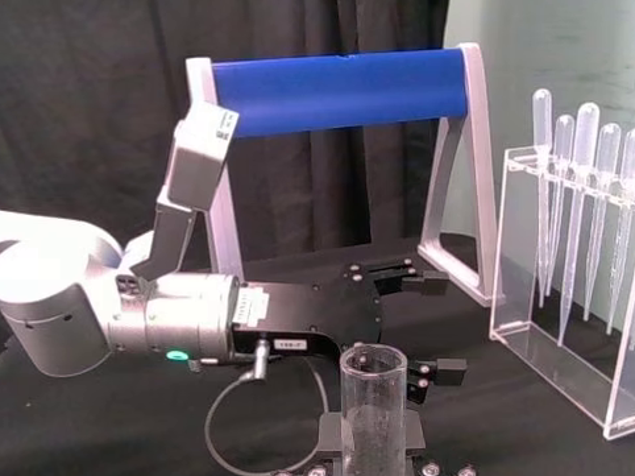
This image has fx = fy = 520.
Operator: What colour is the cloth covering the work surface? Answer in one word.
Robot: Black
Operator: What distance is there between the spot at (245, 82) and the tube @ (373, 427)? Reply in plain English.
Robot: Estimated: 401 mm.
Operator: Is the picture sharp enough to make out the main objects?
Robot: Yes, though slightly soft
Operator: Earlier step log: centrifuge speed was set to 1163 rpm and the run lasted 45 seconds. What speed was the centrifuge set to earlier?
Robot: 1163 rpm
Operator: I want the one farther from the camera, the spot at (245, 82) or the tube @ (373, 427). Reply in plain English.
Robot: My answer is the spot at (245, 82).
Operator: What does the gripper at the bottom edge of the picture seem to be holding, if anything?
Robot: It seems to be holding a clear, open-topped cylindrical tube.
